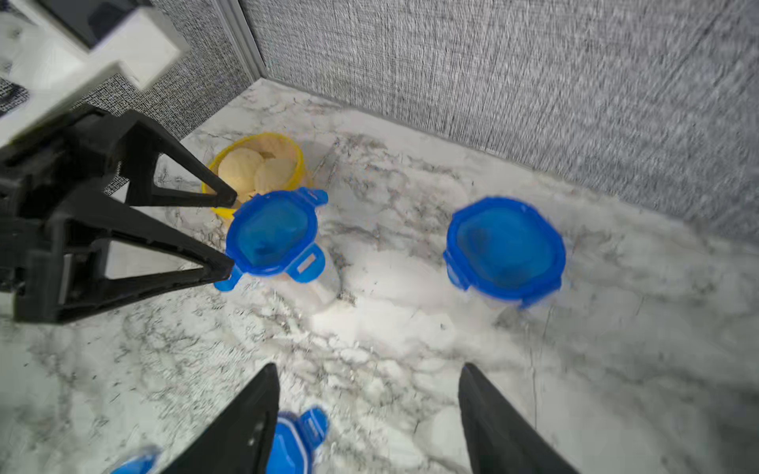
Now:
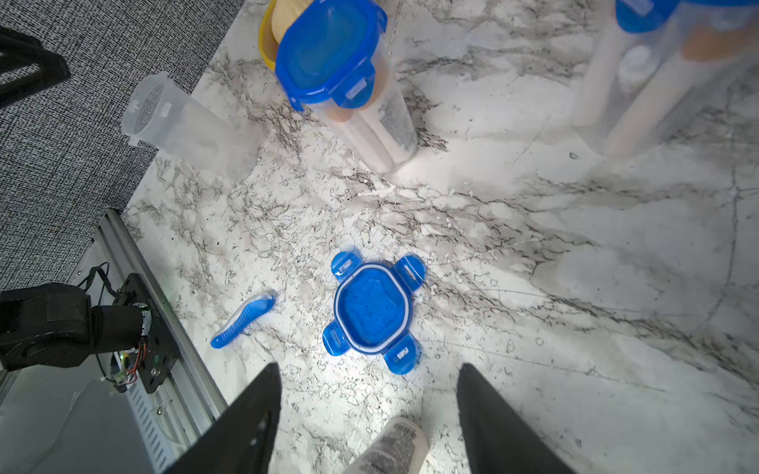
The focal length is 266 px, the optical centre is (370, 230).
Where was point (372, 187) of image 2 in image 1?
[288, 331]
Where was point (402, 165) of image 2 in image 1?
[317, 313]
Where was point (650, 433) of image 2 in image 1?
out of view
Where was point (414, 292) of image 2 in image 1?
[315, 450]
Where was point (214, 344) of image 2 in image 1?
out of view
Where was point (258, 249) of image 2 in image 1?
[148, 389]
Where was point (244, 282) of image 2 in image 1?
[118, 433]
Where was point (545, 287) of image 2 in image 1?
[423, 446]
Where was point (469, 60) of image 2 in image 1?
[376, 234]
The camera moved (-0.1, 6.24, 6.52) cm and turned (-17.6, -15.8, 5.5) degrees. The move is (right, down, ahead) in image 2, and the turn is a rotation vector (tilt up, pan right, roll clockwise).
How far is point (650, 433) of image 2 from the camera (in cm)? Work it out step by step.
In image 1: out of view, so can't triangulate
Depth ≈ 18.1 cm
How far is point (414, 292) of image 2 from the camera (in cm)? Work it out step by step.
In image 1: (315, 450)
Lens distortion: small, but non-square pixels can throw off triangulation
Depth ≈ 26.9 cm
